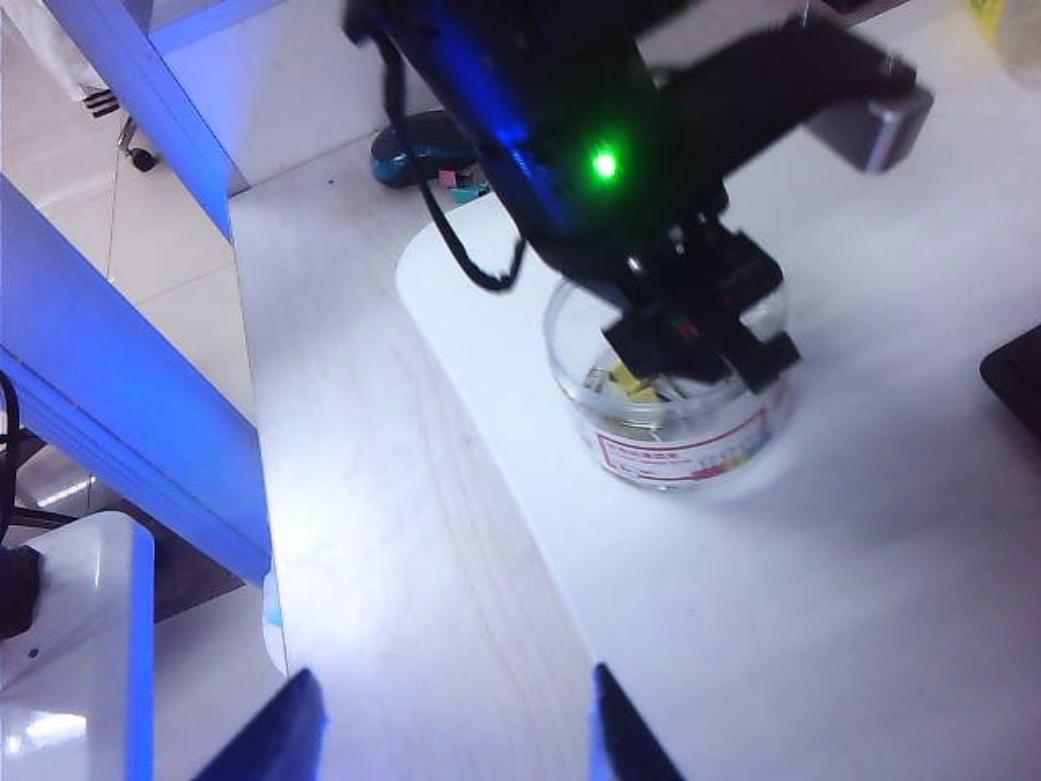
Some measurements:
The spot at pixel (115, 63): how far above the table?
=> Measured up from the table, the spot at pixel (115, 63) is at 3.4 inches.
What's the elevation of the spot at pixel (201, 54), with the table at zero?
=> Measured up from the table, the spot at pixel (201, 54) is at 2.6 inches.
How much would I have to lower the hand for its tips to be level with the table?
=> The tool tip's height over the table is 8.0 inches.
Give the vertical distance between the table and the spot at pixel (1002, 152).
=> Relative to the table, the height of the spot at pixel (1002, 152) is 0.0 inches.
